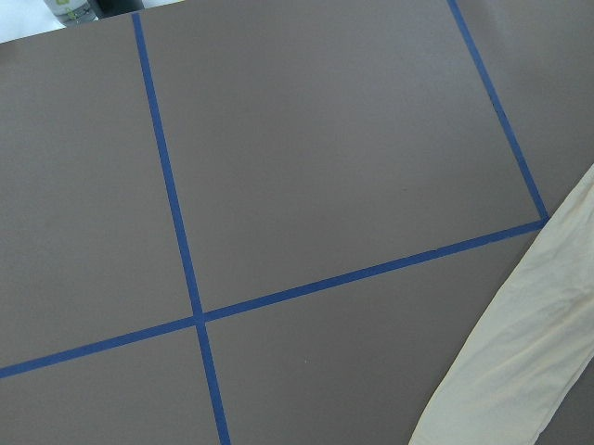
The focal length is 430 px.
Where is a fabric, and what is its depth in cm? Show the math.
Pixel: (529, 348)
Edge pixels: (492, 299), (588, 362)
Apparent span = √((588 - 492)² + (362 - 299)²) = 115 px
Actual span ≈ 11.5 cm
Distance = focal length × actual span / apparent span = 430 × 11.5 / 115 = 43.0 cm
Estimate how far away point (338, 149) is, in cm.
51.0
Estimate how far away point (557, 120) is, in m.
0.52
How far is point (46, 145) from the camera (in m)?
0.51
